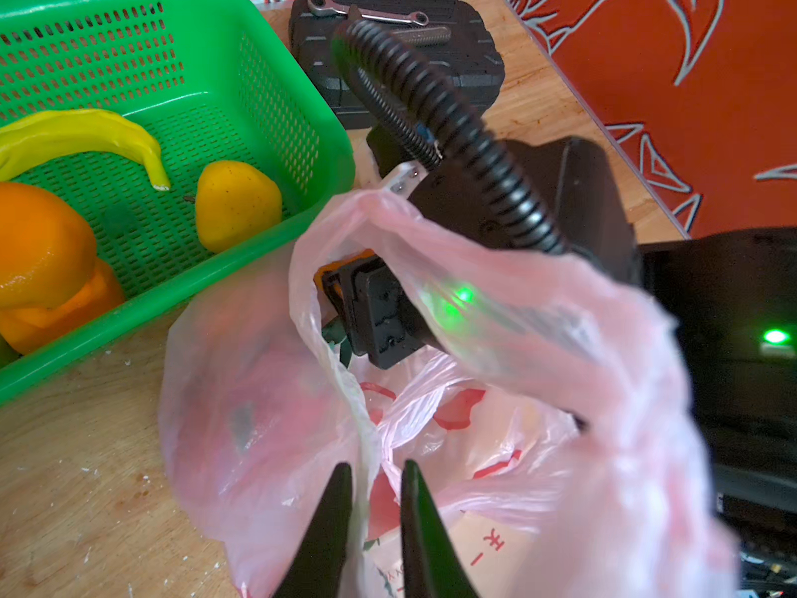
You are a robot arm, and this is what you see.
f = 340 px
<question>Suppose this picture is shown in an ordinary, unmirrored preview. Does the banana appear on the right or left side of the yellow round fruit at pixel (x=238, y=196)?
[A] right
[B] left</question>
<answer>[B]</answer>
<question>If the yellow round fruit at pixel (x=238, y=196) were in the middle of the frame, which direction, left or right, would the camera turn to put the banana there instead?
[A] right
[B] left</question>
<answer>[B]</answer>
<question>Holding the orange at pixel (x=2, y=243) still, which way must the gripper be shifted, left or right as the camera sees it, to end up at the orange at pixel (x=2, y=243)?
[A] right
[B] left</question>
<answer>[B]</answer>
